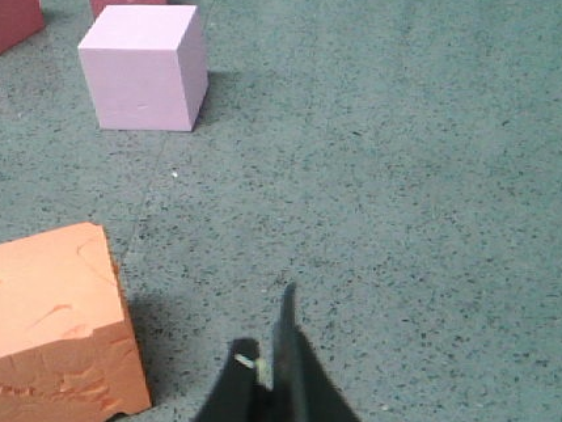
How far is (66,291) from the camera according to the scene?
243 millimetres

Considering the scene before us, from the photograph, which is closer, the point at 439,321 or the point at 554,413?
the point at 554,413

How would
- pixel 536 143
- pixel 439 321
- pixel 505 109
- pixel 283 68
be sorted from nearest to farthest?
pixel 439 321
pixel 536 143
pixel 505 109
pixel 283 68

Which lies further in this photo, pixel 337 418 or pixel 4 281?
pixel 4 281

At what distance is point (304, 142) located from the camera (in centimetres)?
41.0

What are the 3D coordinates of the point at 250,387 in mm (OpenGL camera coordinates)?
(-4, -25, -93)

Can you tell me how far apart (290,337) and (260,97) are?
1.162 feet

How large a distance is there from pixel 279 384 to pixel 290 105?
36.1 cm

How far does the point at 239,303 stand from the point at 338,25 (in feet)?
0.984

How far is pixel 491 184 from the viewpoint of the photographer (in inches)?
14.69

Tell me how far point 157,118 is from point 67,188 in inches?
2.95

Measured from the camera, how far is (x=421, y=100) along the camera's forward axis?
441mm

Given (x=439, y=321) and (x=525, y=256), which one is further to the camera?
(x=525, y=256)

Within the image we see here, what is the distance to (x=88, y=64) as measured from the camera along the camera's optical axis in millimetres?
396

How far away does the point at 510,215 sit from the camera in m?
0.353

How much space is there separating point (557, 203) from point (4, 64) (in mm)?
407

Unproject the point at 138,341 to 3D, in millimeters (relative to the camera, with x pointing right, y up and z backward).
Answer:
(-66, -60, -298)

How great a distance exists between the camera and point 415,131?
1.359 feet

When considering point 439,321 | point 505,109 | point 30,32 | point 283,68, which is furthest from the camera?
point 30,32

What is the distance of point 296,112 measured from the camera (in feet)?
1.430

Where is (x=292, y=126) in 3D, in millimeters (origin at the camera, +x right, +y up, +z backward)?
(8, 56, -424)

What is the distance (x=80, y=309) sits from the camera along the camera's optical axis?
23.6cm

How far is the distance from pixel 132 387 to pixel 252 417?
7.27 inches
